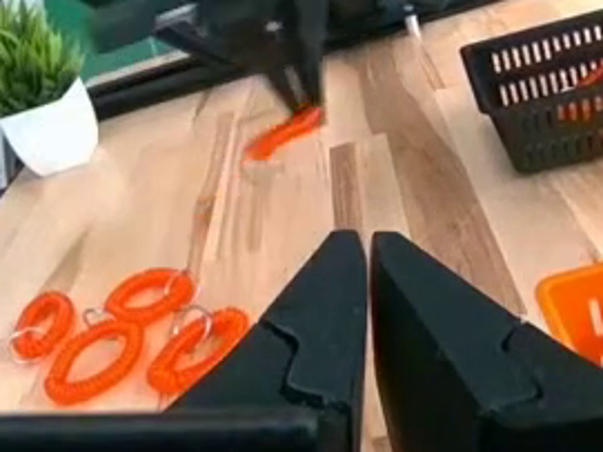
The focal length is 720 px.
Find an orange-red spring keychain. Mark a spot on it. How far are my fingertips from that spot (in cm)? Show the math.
Where the fingertips would meet: pixel (376, 257), depth ≈ 10.9 cm
Orange-red spring keychain: pixel (183, 346), depth ≈ 38.0 cm
Ahead = object depth - fingertip depth = 38.0 - 10.9 = 27.1 cm
Right of the fingertips ≈ -7.6 cm
Down from the fingertips ≈ 9.3 cm
Total distance = √(ahead² + right² + down²) = √(27.1² + (-7.6)² + 9.3²) = 29.6 cm
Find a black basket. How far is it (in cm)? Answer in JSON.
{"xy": [564, 123], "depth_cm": 41.1}
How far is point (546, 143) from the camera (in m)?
0.419
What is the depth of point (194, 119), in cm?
69.7
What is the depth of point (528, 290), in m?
0.349
